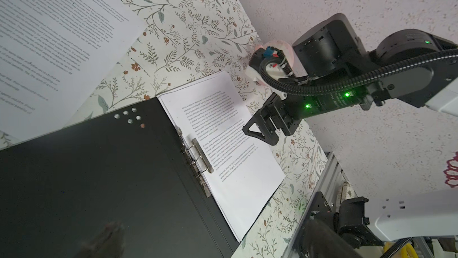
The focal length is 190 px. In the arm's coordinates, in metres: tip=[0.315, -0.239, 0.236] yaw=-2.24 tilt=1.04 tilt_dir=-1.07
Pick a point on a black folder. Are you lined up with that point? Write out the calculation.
Black folder: at (107, 170)
Going straight down, the gripper lands at: (125, 227)
Offset right in the picture ≈ -0.038 m
Offset up in the picture ≈ 0.069 m
Picture right, in the arm's axes = (cos(yaw), sin(yaw)) = (cos(-2.24), sin(-2.24)) = (-0.620, -0.784)
Picture up, in the arm's axes = (-sin(yaw), cos(yaw)) = (0.784, -0.620)
Move = offset right * picture right + offset up * picture up = -0.038 * (-0.620, -0.784) + 0.069 * (0.784, -0.620) = (0.078, -0.013) m
New position = tip + move = (0.315, -0.239) + (0.078, -0.013) = (0.393, -0.252) m
Length of the move = sqrt(0.078^2 + (-0.013)^2) = 0.079 m
Lined up (within 0.02 m)? 0.079 >= 0.02, so no
